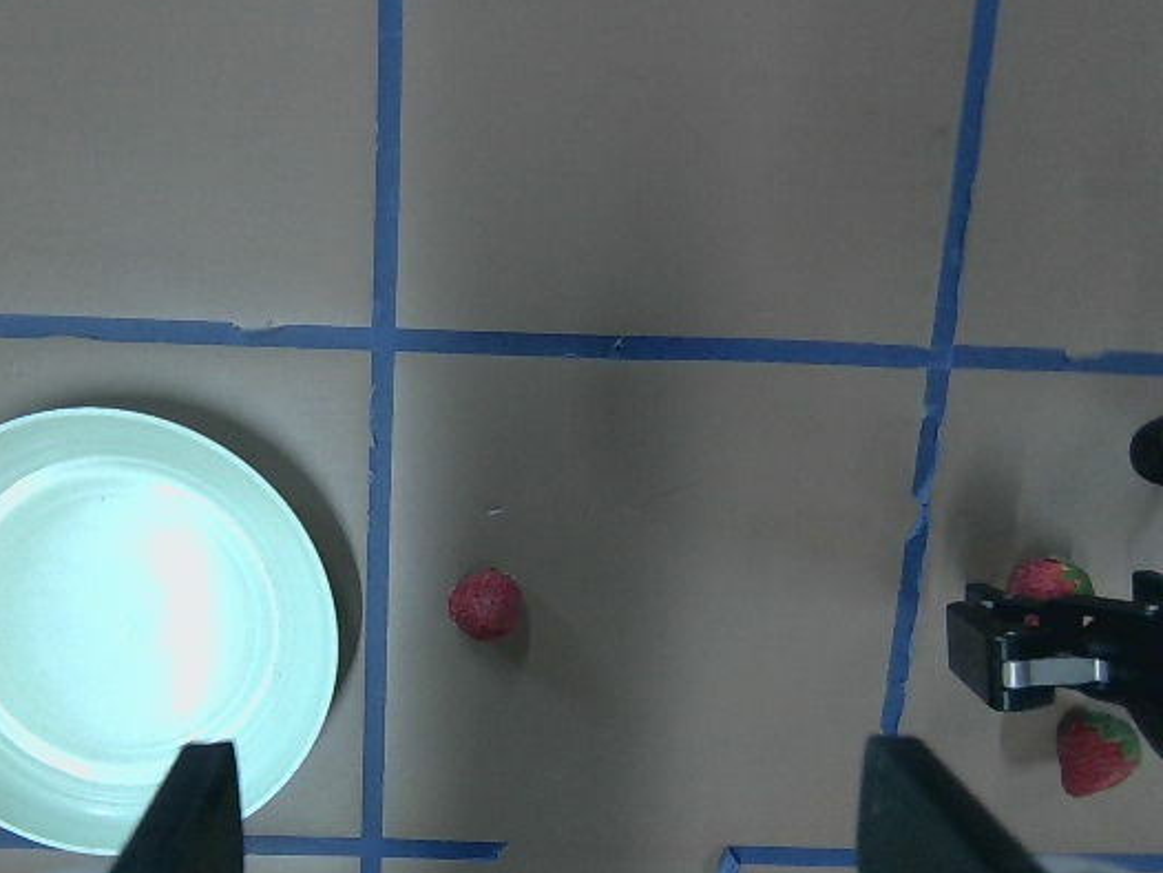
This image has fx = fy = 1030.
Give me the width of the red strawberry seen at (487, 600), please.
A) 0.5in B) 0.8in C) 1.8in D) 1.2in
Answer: D)
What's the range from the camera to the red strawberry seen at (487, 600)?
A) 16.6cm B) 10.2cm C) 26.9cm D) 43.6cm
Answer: D)
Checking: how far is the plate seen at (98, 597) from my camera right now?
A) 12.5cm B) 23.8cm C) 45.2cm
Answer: C)
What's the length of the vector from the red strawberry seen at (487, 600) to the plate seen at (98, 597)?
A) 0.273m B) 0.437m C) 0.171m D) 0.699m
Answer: C)
